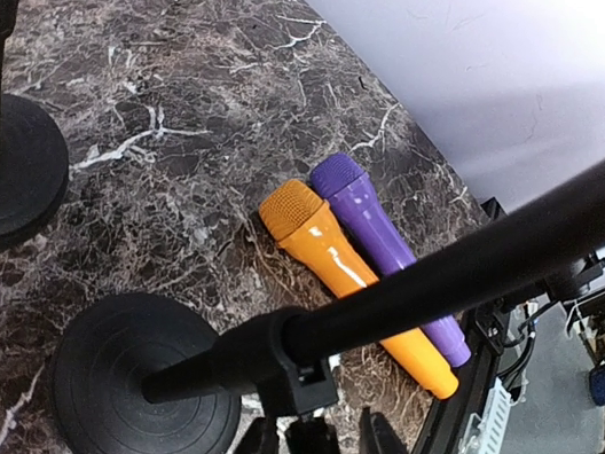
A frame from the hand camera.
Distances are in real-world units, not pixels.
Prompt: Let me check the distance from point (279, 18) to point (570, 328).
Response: 73.9 centimeters or so.

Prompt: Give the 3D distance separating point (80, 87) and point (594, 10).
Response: Close to 65.5 centimeters.

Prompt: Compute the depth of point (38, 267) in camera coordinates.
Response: It's roughly 18.9 centimeters from the lens.

